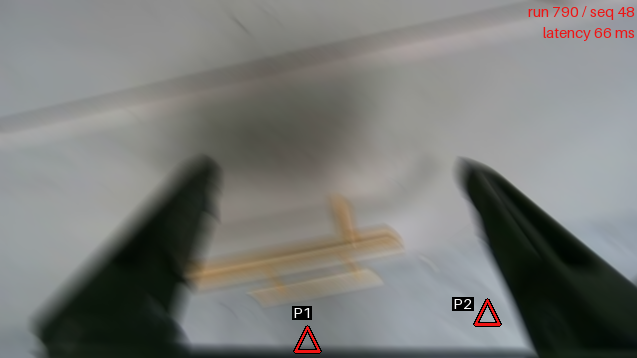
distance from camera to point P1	55.4 centimeters
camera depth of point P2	55.8 centimeters
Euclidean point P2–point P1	31.5 centimeters
